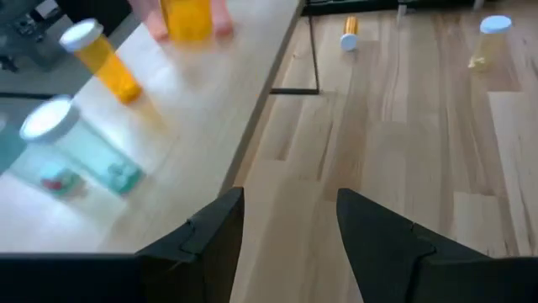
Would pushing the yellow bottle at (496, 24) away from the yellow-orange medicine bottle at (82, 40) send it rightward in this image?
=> Yes.
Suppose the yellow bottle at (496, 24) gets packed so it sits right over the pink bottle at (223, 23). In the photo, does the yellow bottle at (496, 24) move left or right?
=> Left.
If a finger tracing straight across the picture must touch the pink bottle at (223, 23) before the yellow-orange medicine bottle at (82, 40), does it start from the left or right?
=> Right.
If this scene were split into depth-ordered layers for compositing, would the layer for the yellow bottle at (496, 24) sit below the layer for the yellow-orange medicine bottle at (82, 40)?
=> Yes.
